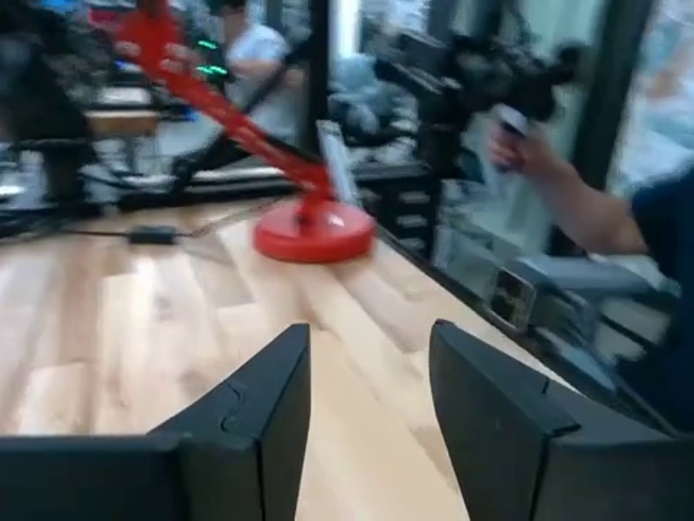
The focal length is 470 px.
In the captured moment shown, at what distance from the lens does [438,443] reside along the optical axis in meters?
0.287

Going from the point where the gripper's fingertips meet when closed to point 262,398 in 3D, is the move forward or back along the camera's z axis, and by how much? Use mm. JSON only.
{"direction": "back", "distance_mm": 41}

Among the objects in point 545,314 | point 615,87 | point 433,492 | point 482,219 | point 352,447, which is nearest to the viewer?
point 433,492

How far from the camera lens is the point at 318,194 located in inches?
20.93

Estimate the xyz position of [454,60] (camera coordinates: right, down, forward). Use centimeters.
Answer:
(15.6, -29.1, 68.4)

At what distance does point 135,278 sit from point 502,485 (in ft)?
1.507

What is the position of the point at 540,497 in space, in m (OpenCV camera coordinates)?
(0.025, 0.031, 0.062)

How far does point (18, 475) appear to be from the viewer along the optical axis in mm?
35

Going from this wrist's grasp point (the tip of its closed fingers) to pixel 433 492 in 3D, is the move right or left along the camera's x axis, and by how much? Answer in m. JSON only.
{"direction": "right", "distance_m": 0.040}

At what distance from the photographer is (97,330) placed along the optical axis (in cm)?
37.9

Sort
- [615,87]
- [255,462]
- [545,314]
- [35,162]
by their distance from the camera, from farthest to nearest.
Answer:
[615,87]
[35,162]
[545,314]
[255,462]

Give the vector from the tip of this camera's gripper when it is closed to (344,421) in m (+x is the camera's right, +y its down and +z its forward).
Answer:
(-0.009, 0.084, 0.190)

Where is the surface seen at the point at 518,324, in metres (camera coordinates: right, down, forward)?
(0.141, 0.053, 0.388)

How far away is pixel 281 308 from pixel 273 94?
0.376 metres

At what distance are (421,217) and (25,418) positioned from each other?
2.243ft

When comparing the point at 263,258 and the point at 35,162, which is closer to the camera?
the point at 263,258

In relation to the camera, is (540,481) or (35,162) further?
(35,162)

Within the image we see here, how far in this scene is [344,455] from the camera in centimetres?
27.5

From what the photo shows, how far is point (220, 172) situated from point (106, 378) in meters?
0.476

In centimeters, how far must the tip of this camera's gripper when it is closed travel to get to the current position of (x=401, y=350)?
26.9

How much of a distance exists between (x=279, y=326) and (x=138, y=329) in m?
0.118

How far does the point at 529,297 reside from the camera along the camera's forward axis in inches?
14.87

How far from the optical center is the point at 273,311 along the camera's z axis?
41.7 centimetres

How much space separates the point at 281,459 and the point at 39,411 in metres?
0.299

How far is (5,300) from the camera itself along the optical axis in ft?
1.364

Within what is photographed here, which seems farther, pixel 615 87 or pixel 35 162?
pixel 615 87

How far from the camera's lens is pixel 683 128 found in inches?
72.96
